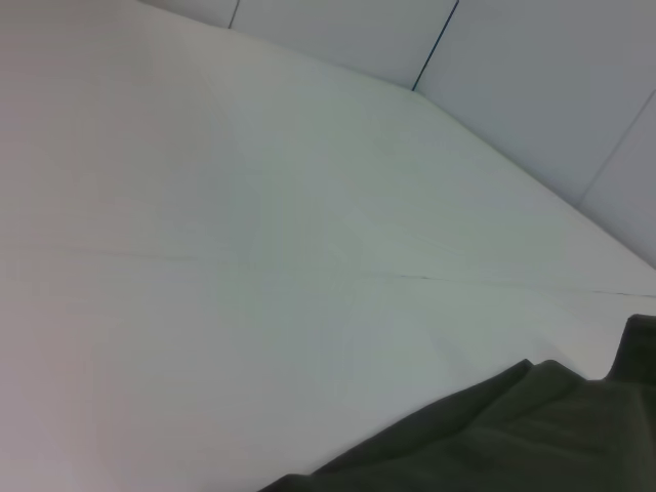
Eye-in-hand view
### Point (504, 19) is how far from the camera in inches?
Around 39.9 in

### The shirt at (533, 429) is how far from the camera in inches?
Around 13.4 in

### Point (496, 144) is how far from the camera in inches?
Around 40.0 in

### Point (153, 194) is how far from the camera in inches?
Around 15.6 in

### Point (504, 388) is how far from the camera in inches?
Around 14.6 in

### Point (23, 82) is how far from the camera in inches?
Around 17.9 in

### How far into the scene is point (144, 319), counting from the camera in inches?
Around 11.4 in

